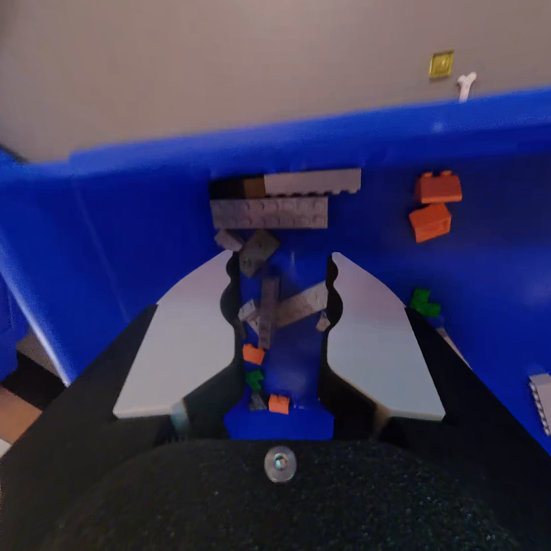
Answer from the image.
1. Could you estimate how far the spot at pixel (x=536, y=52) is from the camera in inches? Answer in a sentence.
Judging by eye, the spot at pixel (x=536, y=52) is 4 inches from the camera.
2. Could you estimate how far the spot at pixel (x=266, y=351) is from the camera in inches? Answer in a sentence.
Judging by eye, the spot at pixel (x=266, y=351) is 8 inches from the camera.
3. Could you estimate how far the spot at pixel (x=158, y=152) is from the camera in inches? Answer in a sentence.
Judging by eye, the spot at pixel (x=158, y=152) is 2 inches from the camera.
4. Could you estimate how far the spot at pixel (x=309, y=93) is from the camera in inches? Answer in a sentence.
Judging by eye, the spot at pixel (x=309, y=93) is 5 inches from the camera.
